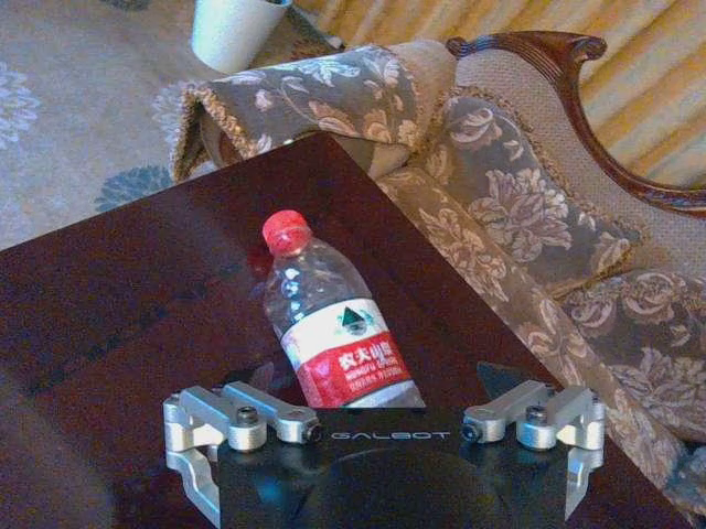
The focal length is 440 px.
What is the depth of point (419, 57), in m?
1.251
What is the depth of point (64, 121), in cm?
129.3
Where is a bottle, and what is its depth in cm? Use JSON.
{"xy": [329, 325], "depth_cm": 25.2}
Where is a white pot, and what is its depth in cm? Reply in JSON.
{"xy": [232, 28], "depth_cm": 156.9}
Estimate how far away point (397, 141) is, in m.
1.090
